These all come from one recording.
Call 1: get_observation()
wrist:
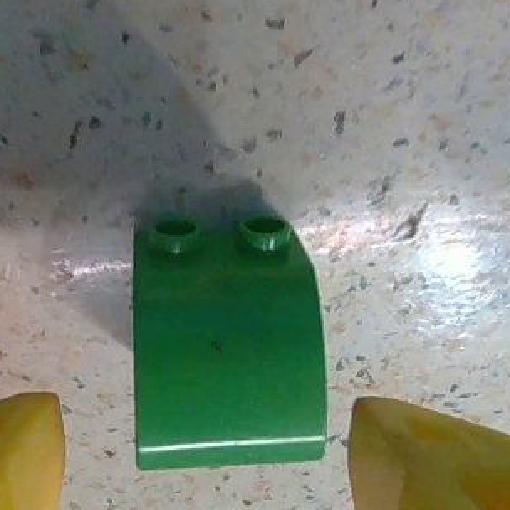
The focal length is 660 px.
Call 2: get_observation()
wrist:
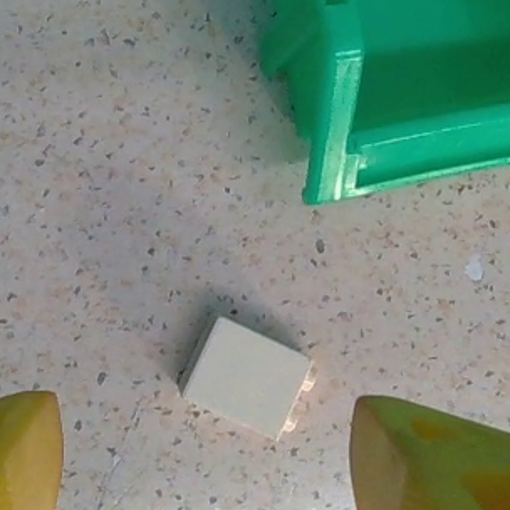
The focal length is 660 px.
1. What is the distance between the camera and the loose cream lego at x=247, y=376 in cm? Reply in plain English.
Approximately 22.9 centimetres.
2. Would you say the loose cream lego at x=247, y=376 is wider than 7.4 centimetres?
No.
